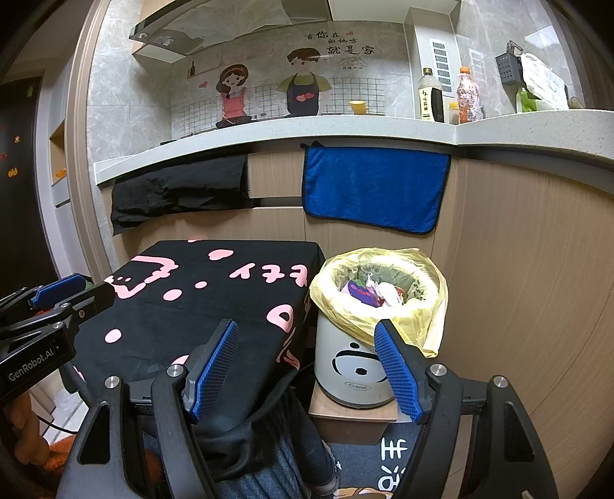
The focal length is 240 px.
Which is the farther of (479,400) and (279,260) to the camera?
(279,260)

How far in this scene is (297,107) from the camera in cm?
96.7

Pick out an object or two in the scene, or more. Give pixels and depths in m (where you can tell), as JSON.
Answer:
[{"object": "cabinet wall", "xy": [518, 288]}, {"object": "trash bin", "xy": [357, 369], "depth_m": 0.391}]

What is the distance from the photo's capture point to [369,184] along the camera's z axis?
0.545m

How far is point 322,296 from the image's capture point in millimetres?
397

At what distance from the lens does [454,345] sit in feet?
1.552

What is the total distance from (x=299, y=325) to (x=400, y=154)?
45.4cm

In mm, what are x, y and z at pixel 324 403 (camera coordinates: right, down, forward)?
(44, 333, 475)

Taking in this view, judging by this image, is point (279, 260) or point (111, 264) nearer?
point (279, 260)

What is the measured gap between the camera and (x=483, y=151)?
0.345 metres

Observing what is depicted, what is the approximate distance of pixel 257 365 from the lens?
284 mm

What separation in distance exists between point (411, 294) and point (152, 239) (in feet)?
2.896

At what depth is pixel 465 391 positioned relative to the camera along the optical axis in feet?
0.206

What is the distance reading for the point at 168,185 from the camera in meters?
0.609

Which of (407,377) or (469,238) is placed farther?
(469,238)

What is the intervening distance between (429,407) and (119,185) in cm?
104.9

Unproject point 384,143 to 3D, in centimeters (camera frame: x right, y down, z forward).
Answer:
(19.1, -28.4, 50.2)

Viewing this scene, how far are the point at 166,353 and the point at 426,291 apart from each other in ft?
1.490
